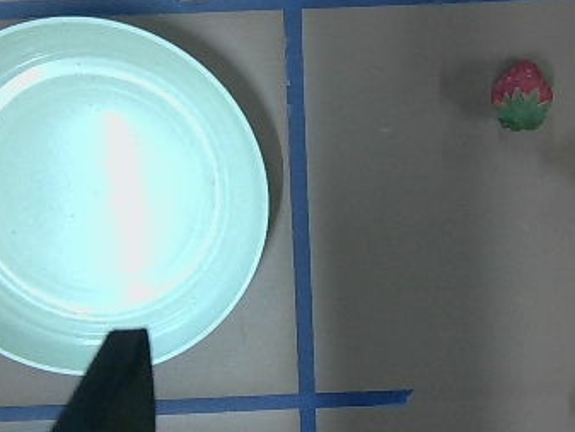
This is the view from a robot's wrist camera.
pixel (x=306, y=116) camera range	17.4 inches
camera range to pixel (x=442, y=28)	16.7 inches
camera depth of pixel (x=214, y=391)	19.3 inches
camera depth of pixel (x=149, y=239)	18.1 inches
pixel (x=238, y=347) camera distance	18.9 inches
depth at pixel (x=53, y=328)	18.5 inches
pixel (x=415, y=74) depth	17.0 inches
range pixel (x=214, y=391) to pixel (x=149, y=239)	4.0 inches
